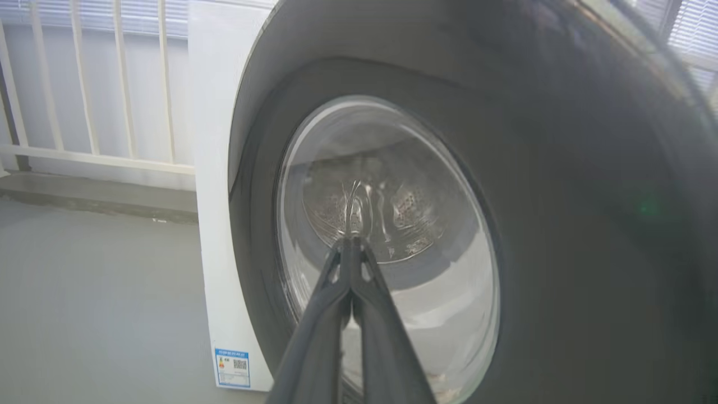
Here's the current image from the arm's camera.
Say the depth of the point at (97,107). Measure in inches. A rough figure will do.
43 in
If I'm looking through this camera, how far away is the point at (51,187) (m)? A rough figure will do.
1.17 m
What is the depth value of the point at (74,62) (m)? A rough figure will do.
1.02 m
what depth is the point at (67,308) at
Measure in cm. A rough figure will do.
69 cm
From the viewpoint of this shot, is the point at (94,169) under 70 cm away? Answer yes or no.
no
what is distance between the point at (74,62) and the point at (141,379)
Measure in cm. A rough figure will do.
120 cm
